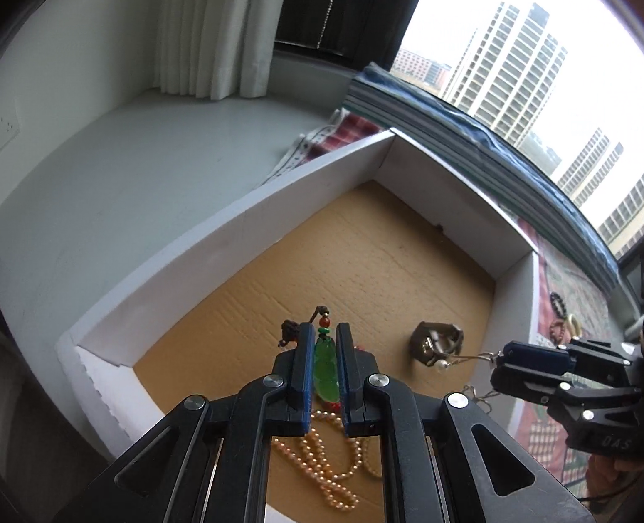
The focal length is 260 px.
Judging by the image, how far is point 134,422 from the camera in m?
0.105

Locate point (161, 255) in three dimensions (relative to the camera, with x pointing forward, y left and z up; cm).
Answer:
(15.3, 11.1, 0.5)

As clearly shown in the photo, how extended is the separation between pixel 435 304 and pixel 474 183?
41.7 cm

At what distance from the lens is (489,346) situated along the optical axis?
0.270 metres

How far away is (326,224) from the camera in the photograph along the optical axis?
33.8 centimetres

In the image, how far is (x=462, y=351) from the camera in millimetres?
281

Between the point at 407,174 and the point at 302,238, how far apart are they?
0.208 meters

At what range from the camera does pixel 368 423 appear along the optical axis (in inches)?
2.45

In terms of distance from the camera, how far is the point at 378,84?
1.658ft

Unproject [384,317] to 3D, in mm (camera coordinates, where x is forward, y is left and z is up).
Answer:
(282, -72, -63)

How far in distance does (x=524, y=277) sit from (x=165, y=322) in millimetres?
443

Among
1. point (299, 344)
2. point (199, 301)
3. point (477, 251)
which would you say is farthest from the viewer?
point (477, 251)

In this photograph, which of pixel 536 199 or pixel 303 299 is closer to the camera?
pixel 303 299

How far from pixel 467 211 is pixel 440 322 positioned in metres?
0.181

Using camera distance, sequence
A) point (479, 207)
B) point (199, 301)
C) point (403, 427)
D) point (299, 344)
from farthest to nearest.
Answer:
point (479, 207)
point (199, 301)
point (299, 344)
point (403, 427)

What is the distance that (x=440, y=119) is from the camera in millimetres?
493

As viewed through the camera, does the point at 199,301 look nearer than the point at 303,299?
Yes

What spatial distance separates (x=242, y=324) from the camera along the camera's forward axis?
23.7cm

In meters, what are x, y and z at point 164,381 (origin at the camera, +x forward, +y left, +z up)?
(0.184, 0.145, -0.110)

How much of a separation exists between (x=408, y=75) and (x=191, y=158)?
2.029 ft

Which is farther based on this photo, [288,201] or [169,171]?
[169,171]

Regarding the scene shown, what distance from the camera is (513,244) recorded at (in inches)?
12.63

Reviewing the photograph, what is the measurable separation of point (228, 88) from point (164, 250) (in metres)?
0.574
